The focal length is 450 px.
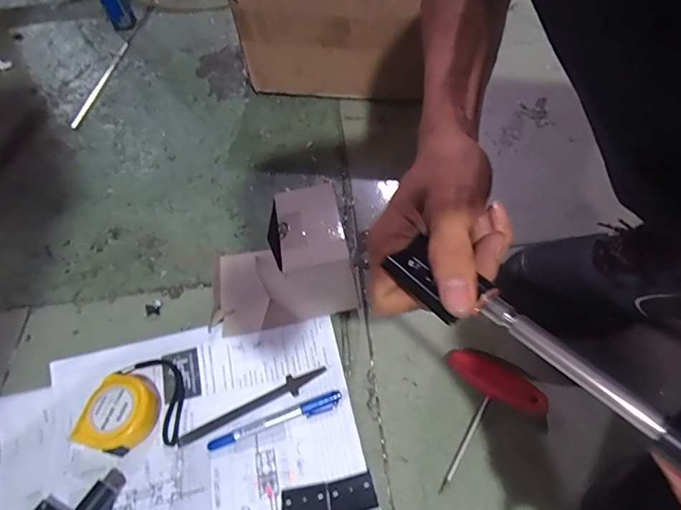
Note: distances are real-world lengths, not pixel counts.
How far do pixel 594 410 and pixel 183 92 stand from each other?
0.729 m

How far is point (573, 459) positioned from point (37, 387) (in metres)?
0.520

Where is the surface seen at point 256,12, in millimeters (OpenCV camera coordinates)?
(-115, -334, 617)

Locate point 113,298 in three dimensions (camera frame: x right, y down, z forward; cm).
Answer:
(-26.4, 5.0, 52.1)

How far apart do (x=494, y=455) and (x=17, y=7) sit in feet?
3.852

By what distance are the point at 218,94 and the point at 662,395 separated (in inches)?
27.91

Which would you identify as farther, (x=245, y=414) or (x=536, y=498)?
(x=245, y=414)

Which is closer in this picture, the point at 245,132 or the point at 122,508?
the point at 122,508

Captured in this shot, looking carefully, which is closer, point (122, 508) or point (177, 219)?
point (122, 508)

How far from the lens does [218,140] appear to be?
677mm

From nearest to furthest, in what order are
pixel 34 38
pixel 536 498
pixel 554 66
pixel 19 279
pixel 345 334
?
pixel 536 498
pixel 345 334
pixel 19 279
pixel 554 66
pixel 34 38

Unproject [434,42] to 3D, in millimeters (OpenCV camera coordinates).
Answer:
(66, -149, 315)

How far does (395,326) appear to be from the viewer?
1.578 ft

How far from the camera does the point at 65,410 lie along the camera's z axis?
0.446 meters

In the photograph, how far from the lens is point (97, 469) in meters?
0.411

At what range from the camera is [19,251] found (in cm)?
57.3

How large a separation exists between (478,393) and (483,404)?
1.4 centimetres

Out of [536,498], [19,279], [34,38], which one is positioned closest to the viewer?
[536,498]

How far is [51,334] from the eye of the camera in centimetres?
49.7

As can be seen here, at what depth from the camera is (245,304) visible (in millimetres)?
492

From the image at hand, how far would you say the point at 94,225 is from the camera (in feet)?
1.948

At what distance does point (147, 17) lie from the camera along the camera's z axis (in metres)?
0.886

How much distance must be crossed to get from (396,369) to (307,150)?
34.7 centimetres
